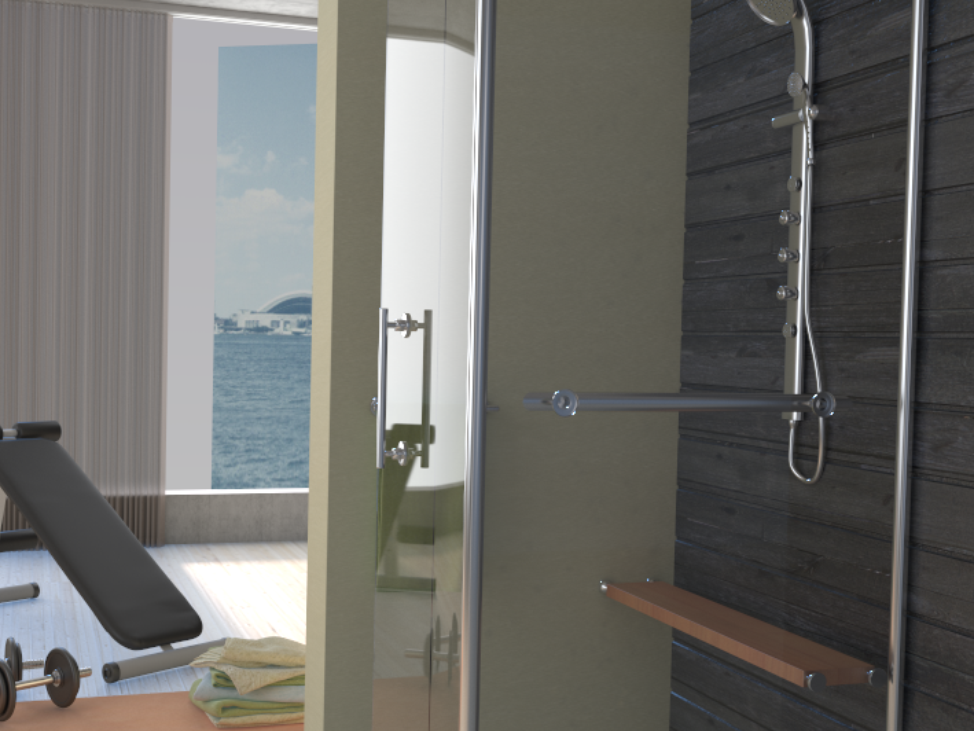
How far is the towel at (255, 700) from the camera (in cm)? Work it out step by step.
Edge pixels: (189, 692), (304, 709)
Real size: about 34.3 cm
Size in pixels = sqrt((304 - 189)^2 + (709 - 692)^2) = 116 px
Focal length: about 1220 px
Depth = focal length * real size / size in pixels = 1220 * 34.3 / 116 = 360.7 cm
